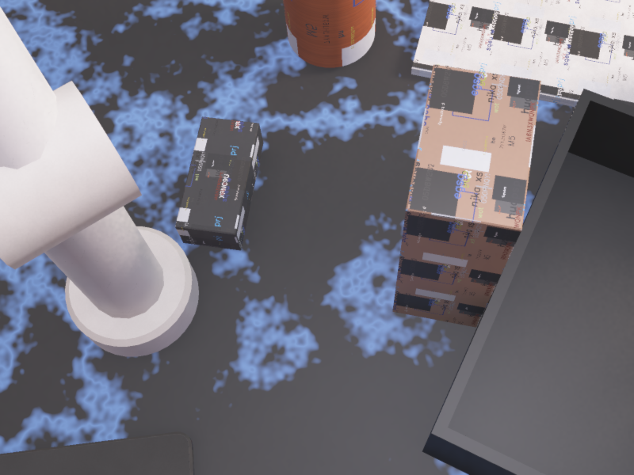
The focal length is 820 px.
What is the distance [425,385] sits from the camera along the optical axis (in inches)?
22.24

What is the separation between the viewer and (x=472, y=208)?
42.3 cm

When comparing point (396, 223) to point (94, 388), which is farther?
point (396, 223)

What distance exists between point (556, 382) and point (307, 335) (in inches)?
6.86

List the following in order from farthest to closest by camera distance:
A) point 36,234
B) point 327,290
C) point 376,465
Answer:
point 327,290 → point 376,465 → point 36,234

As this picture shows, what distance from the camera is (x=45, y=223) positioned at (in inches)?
15.48

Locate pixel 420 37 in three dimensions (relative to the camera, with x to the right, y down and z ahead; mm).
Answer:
(84, -162, 664)

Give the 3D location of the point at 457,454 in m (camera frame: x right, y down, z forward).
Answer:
(0.085, 0.132, 0.499)

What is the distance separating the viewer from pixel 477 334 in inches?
19.70

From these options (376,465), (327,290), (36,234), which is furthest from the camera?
(327,290)

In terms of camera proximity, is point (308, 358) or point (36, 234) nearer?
point (36, 234)

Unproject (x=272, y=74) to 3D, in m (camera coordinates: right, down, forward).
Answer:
(-0.036, -0.132, 0.668)

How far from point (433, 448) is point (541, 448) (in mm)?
79

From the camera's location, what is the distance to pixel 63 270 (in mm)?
485

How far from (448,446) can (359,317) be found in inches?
5.01

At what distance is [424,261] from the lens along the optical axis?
48.5 cm

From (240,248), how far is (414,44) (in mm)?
226

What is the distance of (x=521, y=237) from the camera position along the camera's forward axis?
52.3 centimetres

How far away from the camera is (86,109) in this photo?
1.281ft

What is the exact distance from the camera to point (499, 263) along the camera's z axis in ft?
1.519

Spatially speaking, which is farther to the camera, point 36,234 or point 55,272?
point 55,272

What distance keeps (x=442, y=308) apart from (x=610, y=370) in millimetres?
123

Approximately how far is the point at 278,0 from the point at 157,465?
39.1 cm
